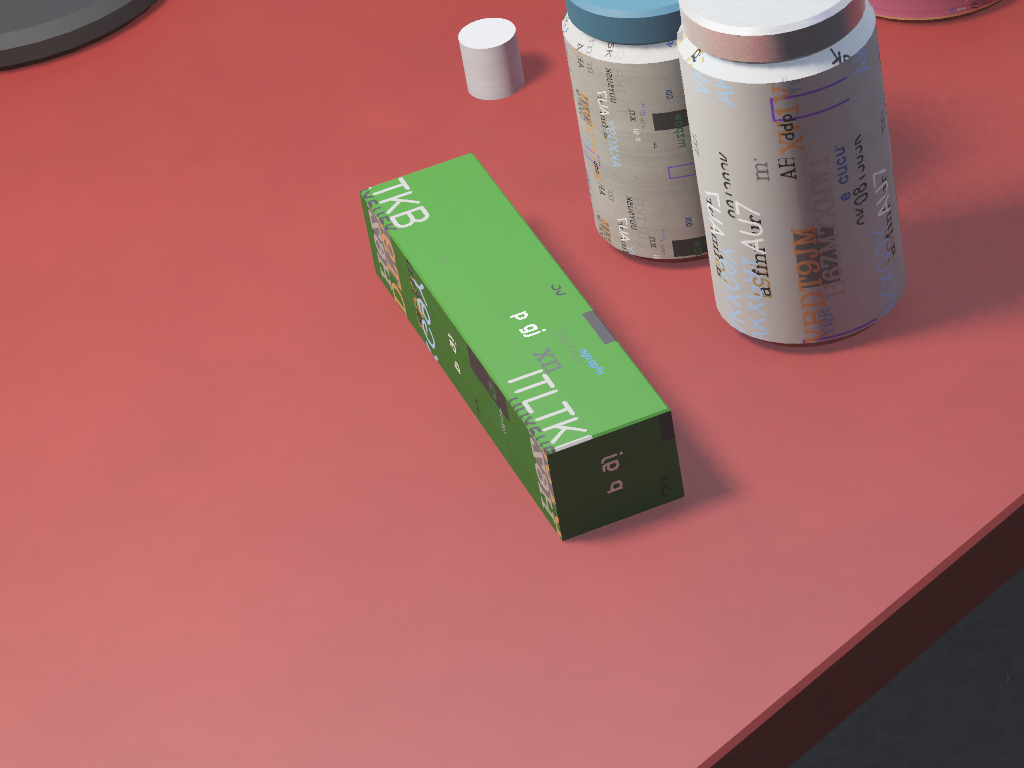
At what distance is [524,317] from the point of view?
59.98 inches

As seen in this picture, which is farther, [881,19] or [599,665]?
[881,19]

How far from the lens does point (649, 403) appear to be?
1470 mm

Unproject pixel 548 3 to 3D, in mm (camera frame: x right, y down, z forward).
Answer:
(15, -161, 1777)

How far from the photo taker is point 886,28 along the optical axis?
5.645 ft

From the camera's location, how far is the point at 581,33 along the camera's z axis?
1.56m

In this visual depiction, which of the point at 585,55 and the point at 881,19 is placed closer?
the point at 585,55

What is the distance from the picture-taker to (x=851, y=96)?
4.889 feet

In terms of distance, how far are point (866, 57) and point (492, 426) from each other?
7.46 inches

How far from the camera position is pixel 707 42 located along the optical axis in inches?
58.34

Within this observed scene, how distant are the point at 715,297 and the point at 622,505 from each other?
12.0cm

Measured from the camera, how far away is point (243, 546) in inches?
59.23

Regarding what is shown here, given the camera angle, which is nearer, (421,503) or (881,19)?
(421,503)

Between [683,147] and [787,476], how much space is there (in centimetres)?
14.9

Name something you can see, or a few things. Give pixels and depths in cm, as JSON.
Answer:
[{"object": "box", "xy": [523, 347], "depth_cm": 150.8}]

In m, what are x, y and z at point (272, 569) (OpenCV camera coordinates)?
(-0.085, 0.066, 1.491)

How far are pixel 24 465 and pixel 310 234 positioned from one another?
6.55 inches

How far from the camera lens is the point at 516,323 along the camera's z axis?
1.52 metres
